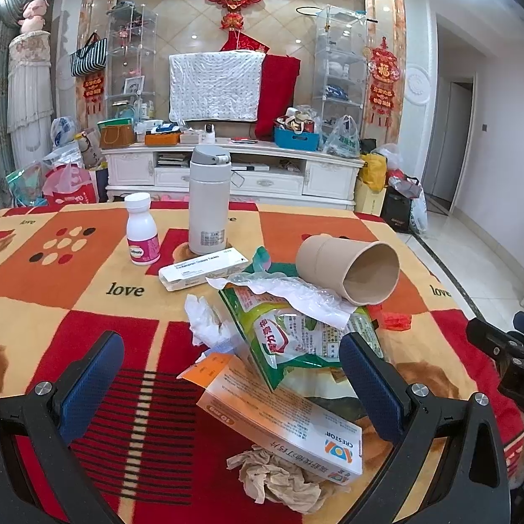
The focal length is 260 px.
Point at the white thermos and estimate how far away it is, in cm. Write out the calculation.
Location: (208, 204)
Edges: (189, 199), (229, 200)
Span in the image = sqrt((229 - 189)**2 + (200 - 199)**2) = 40 px
True span ~ 6.1 cm
Depth = focal length * true span / span in the image = 260 * 6.1 / 40 = 39.6 cm
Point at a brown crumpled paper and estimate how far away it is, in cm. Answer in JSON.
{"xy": [273, 479], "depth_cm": 12.7}
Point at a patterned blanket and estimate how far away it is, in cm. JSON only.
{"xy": [26, 284], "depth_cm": 32.4}
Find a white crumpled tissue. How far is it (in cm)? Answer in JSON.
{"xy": [204, 317], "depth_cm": 25.8}
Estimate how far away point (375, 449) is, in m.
0.162
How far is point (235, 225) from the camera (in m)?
0.513
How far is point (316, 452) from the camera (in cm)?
13.4
